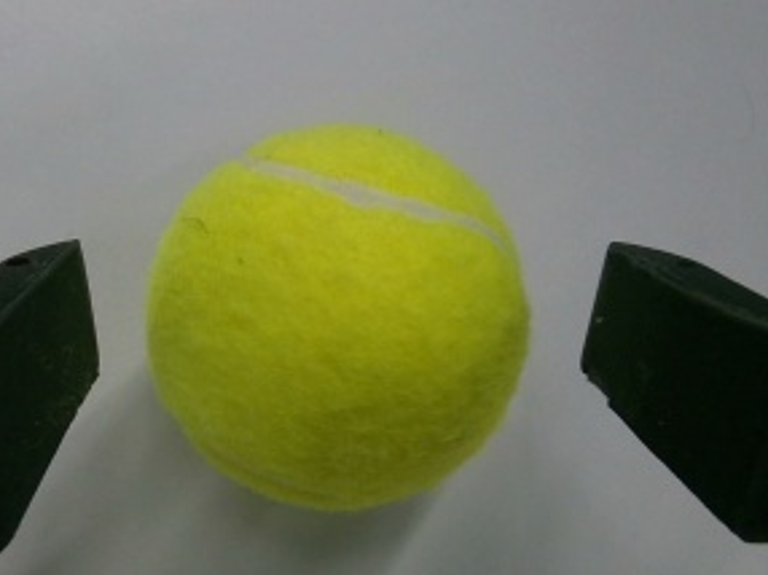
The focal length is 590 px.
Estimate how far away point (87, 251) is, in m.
0.14
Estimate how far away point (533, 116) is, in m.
0.19
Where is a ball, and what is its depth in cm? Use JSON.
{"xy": [337, 315], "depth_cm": 7.6}
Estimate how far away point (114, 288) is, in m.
0.14
